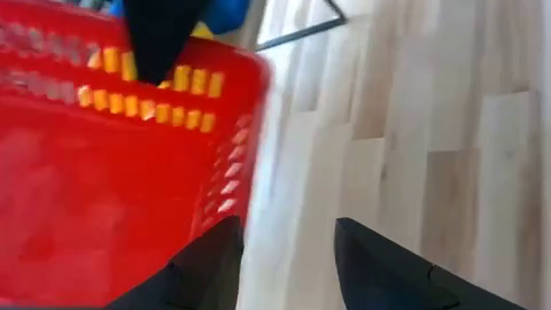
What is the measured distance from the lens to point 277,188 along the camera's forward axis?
1.505 ft

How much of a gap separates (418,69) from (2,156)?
370 millimetres

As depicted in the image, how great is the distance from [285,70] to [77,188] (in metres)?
0.37

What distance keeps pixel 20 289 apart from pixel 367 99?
1.180 feet

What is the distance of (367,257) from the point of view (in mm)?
81

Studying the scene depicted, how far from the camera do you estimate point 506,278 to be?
283mm

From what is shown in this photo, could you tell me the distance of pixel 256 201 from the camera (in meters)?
0.47

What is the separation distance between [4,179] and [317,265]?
0.29m

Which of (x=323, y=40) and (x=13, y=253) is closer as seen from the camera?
(x=13, y=253)

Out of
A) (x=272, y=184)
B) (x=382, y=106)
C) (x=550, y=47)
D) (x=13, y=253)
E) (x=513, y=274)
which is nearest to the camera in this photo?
(x=13, y=253)

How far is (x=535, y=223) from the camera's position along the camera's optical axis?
0.28 meters

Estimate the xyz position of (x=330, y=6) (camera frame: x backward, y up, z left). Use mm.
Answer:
(-491, 192, -70)

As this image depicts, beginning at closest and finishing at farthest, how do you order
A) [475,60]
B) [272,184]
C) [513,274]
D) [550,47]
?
[513,274] → [550,47] → [475,60] → [272,184]

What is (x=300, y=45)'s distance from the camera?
20.70 inches

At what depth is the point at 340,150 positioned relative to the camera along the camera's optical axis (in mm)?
420

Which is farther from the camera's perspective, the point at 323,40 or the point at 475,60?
the point at 323,40

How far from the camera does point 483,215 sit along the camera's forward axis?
0.31 metres

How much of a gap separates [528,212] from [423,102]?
140 millimetres

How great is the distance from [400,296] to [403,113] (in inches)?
13.58

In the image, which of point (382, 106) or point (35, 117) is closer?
point (35, 117)

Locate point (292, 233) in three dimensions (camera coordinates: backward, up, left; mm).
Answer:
(-420, -89, -18)

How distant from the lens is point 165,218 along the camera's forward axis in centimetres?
21.1

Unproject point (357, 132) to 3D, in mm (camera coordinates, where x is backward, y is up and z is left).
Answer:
(-414, 24, -90)
